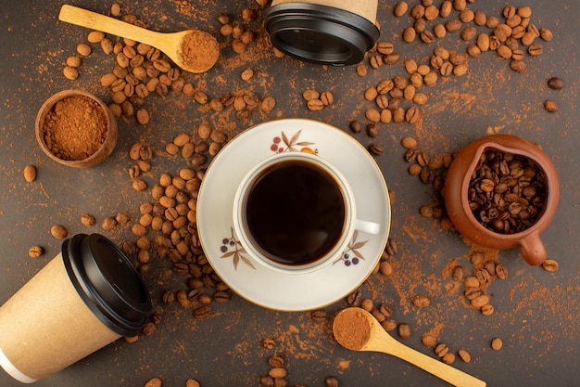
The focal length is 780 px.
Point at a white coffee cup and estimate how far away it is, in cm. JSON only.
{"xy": [296, 212], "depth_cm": 57.9}
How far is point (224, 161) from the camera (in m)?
0.596
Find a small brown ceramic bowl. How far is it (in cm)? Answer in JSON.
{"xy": [463, 202], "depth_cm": 59.5}
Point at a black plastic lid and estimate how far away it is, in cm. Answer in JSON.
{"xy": [107, 282], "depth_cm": 56.4}
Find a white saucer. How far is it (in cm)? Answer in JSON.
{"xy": [270, 278], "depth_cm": 60.1}
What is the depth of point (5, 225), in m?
0.644
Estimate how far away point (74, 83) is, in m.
0.647
